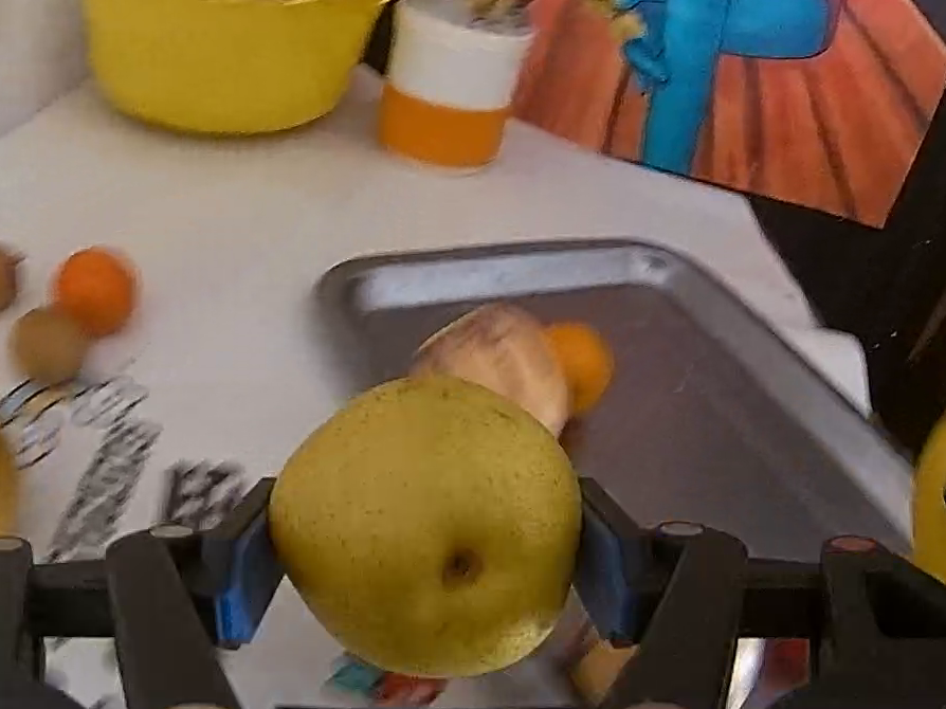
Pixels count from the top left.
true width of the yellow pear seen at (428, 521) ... 0.05 meters
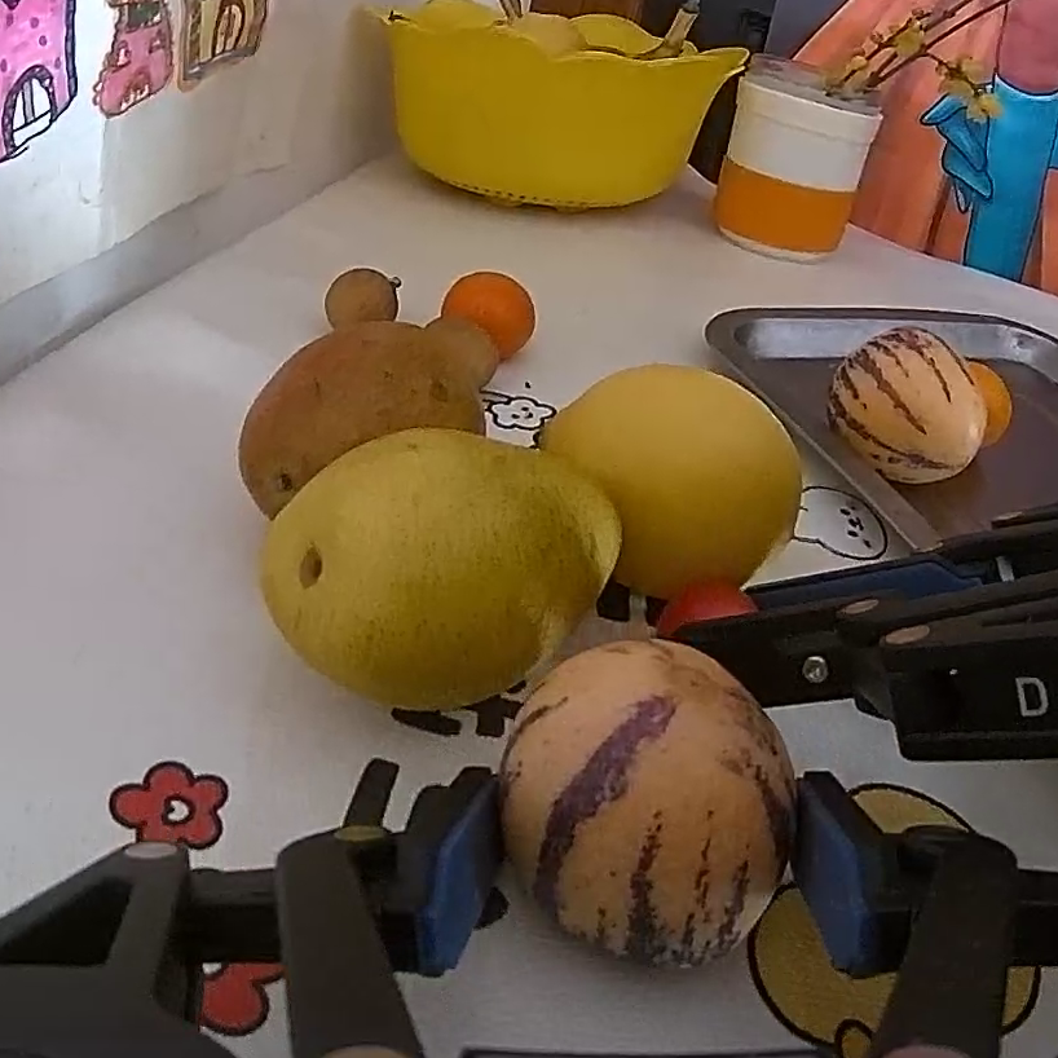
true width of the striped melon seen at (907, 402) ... 0.05 meters
